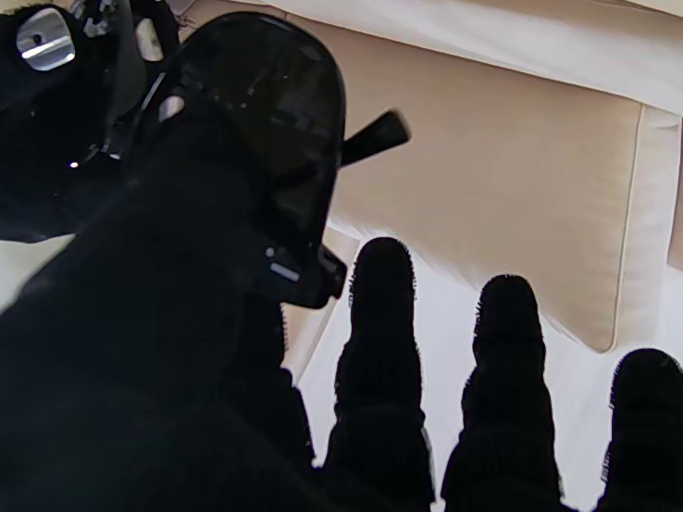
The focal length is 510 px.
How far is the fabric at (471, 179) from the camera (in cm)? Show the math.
Actual span ≈ 20.3 cm
Endpoints: (449, 270), (498, 69)
Apparent span = sqrt((498 - 449)^2 + (270 - 69)^2) = 207 px
Depth = focal length * actual span / apparent span = 510 * 20.3 / 207 = 50.0 cm
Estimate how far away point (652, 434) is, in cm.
9.3
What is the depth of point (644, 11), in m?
0.43
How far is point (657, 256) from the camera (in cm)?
42.7
